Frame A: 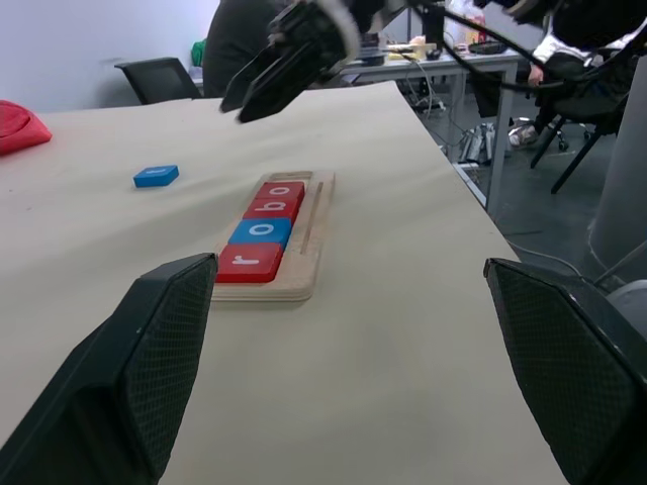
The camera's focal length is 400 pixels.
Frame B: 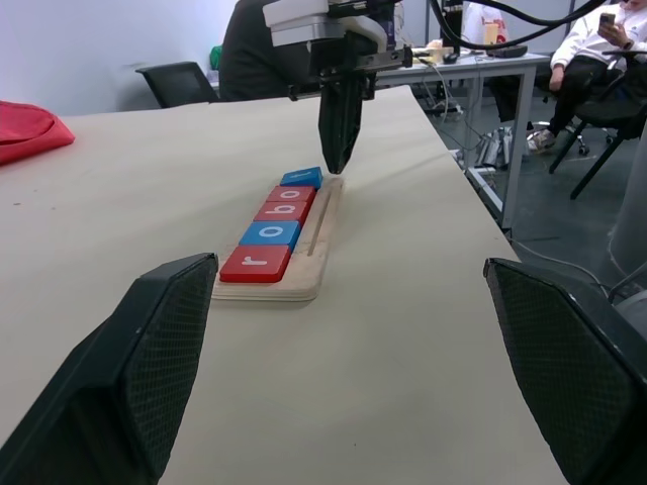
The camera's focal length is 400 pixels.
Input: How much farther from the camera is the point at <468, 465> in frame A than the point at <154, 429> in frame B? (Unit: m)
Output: 0.034 meters.
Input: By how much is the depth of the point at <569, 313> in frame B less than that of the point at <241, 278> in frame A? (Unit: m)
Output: 0.121 meters.
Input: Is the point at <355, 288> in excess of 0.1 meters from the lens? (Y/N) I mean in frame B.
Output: Y.
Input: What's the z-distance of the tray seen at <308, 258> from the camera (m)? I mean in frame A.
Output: 0.205 meters.
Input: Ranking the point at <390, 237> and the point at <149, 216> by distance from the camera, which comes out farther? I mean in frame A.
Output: The point at <149, 216>.
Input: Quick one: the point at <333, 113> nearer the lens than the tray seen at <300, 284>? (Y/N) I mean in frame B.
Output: N.
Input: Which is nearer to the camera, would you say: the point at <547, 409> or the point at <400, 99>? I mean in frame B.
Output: The point at <547, 409>.
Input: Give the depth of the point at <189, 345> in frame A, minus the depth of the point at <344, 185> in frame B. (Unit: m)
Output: -0.233 meters.
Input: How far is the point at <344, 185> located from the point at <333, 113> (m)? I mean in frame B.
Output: 0.056 meters.
